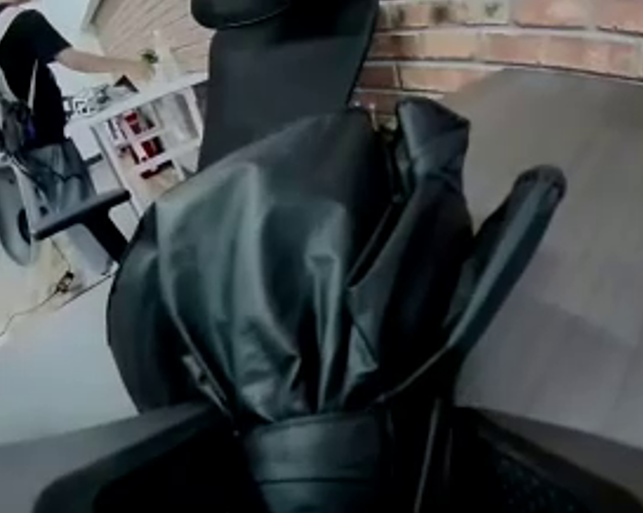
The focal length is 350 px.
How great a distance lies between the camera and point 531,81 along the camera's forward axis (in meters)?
0.390

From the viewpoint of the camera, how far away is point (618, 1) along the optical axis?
28.9 cm

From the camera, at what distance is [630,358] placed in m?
0.113

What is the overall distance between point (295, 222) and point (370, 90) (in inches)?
28.91

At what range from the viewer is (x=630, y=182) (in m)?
0.190

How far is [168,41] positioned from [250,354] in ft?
6.073

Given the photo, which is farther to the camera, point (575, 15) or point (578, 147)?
point (575, 15)

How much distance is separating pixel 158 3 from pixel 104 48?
6.049ft

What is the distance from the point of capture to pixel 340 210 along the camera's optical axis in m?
0.078

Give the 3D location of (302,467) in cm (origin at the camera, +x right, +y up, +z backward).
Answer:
(-0.4, -4.6, -7.2)

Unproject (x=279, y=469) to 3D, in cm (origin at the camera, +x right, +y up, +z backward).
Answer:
(-1.0, -4.8, -7.4)

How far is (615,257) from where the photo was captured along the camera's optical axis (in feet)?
0.498

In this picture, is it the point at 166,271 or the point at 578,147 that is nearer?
the point at 166,271

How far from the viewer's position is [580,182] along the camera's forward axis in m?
0.206

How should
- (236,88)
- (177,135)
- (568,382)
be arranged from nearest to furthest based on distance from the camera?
1. (568,382)
2. (236,88)
3. (177,135)

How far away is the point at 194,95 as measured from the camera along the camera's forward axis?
122.3 centimetres

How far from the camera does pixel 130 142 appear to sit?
123.3cm

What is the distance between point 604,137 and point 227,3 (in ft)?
2.399

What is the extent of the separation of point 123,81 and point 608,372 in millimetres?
1728

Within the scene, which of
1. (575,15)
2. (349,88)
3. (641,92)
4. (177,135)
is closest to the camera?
(641,92)

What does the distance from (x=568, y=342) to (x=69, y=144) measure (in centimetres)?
163.1

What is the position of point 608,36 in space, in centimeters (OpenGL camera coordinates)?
(36.9, 28.0, -32.4)

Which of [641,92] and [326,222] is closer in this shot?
[326,222]
